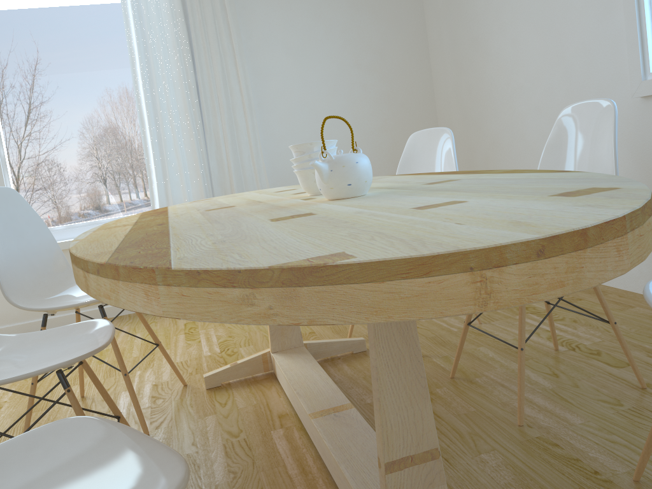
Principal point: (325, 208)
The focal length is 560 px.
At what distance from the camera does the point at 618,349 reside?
6.70ft

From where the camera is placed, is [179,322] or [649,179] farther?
[179,322]

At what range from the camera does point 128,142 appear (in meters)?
3.75

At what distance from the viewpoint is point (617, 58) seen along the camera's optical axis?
254 centimetres

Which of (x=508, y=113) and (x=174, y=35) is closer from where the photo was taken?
(x=508, y=113)

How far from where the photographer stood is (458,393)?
6.15 feet

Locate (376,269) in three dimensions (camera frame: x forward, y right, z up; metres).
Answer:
(0.58, 0.05, -0.06)

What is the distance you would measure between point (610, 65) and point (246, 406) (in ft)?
7.12

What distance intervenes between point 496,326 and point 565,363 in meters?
0.49

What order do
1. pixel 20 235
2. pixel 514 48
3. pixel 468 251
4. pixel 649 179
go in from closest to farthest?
pixel 468 251 → pixel 20 235 → pixel 649 179 → pixel 514 48

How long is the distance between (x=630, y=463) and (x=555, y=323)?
3.50ft

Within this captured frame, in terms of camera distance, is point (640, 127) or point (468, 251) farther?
point (640, 127)

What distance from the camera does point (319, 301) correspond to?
60 centimetres

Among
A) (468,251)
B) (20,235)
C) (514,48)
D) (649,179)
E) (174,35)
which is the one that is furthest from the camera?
(174,35)

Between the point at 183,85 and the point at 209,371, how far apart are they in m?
1.96

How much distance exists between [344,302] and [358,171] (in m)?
0.82

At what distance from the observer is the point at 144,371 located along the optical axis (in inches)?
99.8

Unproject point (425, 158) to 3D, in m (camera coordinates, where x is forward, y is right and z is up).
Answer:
(2.67, 0.47, 0.24)

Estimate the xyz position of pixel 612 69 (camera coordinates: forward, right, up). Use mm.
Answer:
(2576, 1308, 639)

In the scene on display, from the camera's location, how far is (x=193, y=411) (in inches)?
80.1

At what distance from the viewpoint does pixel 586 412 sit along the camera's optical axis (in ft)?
5.35

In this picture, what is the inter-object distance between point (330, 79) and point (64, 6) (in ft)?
5.87

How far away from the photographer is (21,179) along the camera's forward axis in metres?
3.59
